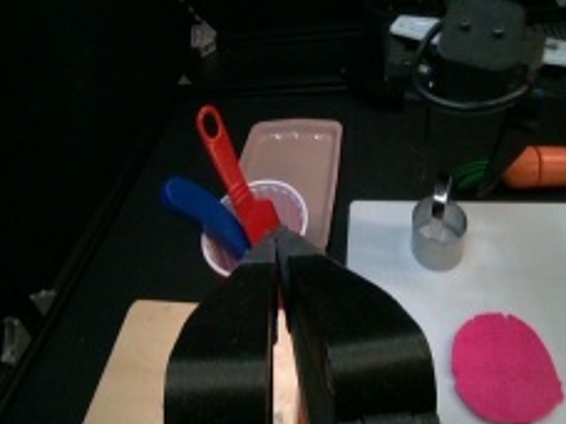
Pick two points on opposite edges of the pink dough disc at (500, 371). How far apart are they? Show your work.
Actual size: about 8.2 cm
Opposite edges: (461, 391), (545, 349)
Size in the image = sqrt((545 - 461)^2 + (391 - 349)^2) = 94 px
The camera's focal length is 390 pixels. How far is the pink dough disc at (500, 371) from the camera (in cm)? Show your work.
Depth = focal length * actual size / size in the image = 390 * 8.2 / 94 = 34.0 cm
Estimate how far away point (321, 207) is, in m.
0.507
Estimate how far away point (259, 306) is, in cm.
9.0
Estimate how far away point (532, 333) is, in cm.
35.1
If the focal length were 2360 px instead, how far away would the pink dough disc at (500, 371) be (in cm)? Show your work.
Depth = focal length * actual size / size in the image = 2360 * 8.2 / 94 = 205.9 cm
